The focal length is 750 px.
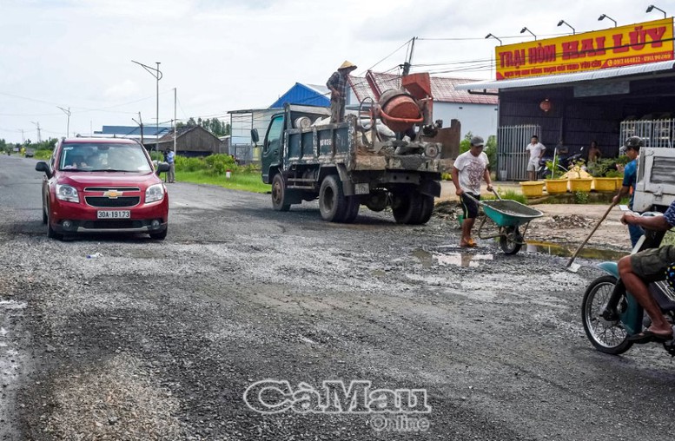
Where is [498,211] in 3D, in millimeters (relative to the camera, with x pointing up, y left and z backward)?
(133, -2336, -10969)

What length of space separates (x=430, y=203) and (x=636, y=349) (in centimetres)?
976

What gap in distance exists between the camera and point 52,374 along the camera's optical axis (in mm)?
4902

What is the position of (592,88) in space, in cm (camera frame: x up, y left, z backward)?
(435, -845, -2497)

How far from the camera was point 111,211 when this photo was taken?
37.6 ft

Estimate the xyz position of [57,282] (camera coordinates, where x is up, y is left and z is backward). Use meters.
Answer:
(-0.66, 2.97, -8.02)

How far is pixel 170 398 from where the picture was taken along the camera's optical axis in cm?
449

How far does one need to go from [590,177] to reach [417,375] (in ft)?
48.9

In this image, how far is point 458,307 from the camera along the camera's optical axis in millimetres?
7211

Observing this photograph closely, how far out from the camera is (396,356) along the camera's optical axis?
5.43 metres

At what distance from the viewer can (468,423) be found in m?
4.18

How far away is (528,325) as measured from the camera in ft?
21.4

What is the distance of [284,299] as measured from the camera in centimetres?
741

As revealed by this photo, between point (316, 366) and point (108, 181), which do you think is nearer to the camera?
point (316, 366)

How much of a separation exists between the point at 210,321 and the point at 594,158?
63.1ft

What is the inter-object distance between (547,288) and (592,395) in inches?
147

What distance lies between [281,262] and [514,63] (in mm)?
20185

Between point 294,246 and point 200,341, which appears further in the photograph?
point 294,246

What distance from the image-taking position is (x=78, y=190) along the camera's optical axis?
37.5ft

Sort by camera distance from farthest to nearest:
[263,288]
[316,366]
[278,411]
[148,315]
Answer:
[263,288]
[148,315]
[316,366]
[278,411]

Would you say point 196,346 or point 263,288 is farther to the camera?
point 263,288

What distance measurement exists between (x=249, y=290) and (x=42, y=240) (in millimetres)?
5137

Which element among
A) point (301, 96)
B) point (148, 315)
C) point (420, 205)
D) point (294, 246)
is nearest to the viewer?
point (148, 315)
